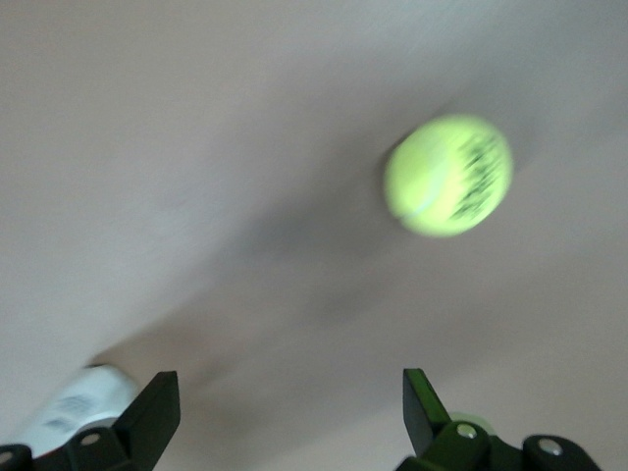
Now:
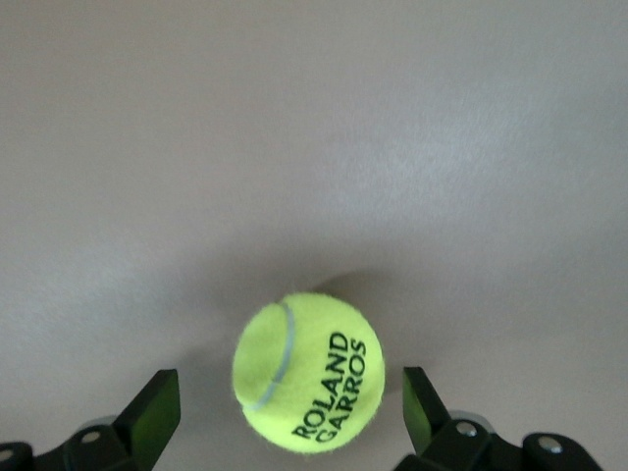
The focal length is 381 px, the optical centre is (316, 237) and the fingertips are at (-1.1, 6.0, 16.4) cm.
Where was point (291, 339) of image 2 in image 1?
[438, 156]
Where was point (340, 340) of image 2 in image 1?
[479, 138]
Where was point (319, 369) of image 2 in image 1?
[469, 163]
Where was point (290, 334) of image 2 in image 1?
[434, 154]
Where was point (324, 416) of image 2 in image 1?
[481, 191]
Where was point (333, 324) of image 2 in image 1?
[468, 130]
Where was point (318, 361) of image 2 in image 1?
[467, 159]
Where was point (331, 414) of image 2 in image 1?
[484, 191]
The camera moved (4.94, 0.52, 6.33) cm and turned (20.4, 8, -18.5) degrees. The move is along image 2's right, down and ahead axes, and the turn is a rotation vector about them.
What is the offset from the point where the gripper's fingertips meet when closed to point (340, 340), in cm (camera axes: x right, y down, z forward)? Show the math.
Same point in image 1: (479, 138)
Lens distortion: small
Corrected for the turn = (479, 138) rotated by (-20.4, -8, 18.5) degrees = (419, 321)
Disparity in x = 419 - 340 = 79 px
Pixels from centre = 419 - 316 = 103 px
Depth = (focal length * move right - pixels from centre * move ahead) / disparity = (381 * 4.94 - 103 * 6.33) / 79 = (1882.14 - 651.99) / 79 = 1230.15 / 79 = 15.6 cm
Right of the camera = (x - centre x) * depth / focal length = (340 - 316) * 15.6 / 381 = 1.0 cm
Down from the camera = (y - centre y) * depth / focal length = (340 - 237) * 15.6 / 381 = 4.2 cm
From the fingertips = (right, down, depth) - fingertips = (1.0, 4.2, 15.6) - (-1.1, 6.0, 16.4) = (2.1, -1.8, -0.8) cm
Between the fingers? maybe
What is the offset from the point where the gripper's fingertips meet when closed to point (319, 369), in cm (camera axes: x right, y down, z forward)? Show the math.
Same point in image 1: (469, 163)
Lens distortion: small
Corrected for the turn = (469, 163) rotated by (-20.4, -8, 18.5) degrees = (406, 341)
Disparity in x = 406 - 319 = 87 px
Pixels from centre = 406 - 316 = 90 px
Depth = (focal length * move right - pixels from centre * move ahead) / disparity = (381 * 4.94 - 90 * 6.33) / 87 = (1882.14 - 569.7) / 87 = 1312.44 / 87 = 15.1 cm
Right of the camera = (x - centre x) * depth / focal length = (319 - 316) * 15.1 / 381 = 0.1 cm
Down from the camera = (y - centre y) * depth / focal length = (369 - 237) * 15.1 / 381 = 5.2 cm
From the fingertips = (right, down, depth) - fingertips = (0.1, 5.2, 15.1) - (-1.1, 6.0, 16.4) = (1.2, -0.8, -1.3) cm
Between the fingers? yes
